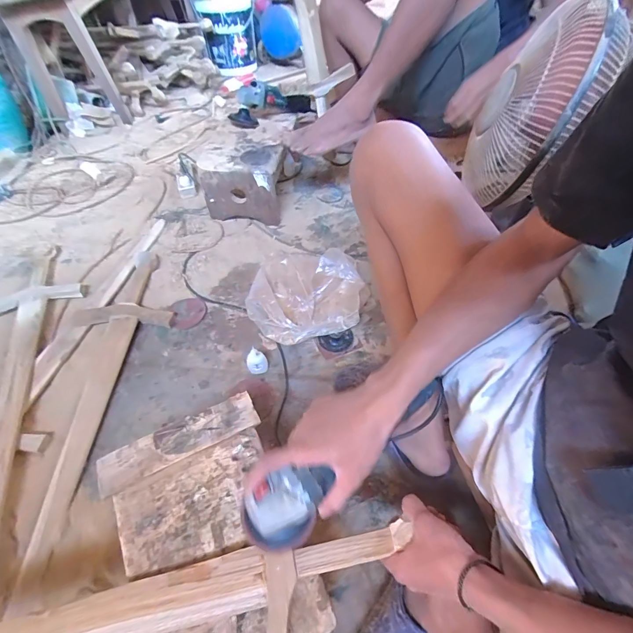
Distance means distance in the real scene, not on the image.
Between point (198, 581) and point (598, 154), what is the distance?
594 millimetres

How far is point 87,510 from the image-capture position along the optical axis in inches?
24.46

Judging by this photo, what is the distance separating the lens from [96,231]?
3.604ft

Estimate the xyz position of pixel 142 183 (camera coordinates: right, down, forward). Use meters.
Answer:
(-0.612, -0.467, 1.237)

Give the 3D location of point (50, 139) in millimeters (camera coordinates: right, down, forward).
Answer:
(-1092, -727, 1444)

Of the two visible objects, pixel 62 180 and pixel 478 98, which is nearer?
pixel 478 98

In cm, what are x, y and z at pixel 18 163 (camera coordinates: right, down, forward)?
(-114.1, -58.6, 134.4)

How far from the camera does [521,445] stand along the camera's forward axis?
0.364 metres

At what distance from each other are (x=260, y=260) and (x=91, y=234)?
55.1cm

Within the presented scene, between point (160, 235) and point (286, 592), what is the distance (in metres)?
0.971

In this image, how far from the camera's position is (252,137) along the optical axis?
1058 mm

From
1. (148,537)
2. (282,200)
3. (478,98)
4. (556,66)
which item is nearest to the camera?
(148,537)

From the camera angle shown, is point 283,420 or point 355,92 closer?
point 283,420

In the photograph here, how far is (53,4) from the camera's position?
1.187 m

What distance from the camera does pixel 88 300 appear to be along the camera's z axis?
2.947ft

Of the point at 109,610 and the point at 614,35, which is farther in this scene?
the point at 614,35

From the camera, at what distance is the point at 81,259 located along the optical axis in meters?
1.036

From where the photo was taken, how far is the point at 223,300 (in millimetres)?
929

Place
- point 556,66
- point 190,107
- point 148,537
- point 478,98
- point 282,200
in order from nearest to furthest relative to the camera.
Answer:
point 148,537 < point 556,66 < point 478,98 < point 282,200 < point 190,107

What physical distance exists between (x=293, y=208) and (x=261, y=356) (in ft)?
1.956

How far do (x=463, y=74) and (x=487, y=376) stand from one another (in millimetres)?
811

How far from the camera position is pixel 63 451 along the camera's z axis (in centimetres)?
67.1

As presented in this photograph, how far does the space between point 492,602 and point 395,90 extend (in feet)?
3.706
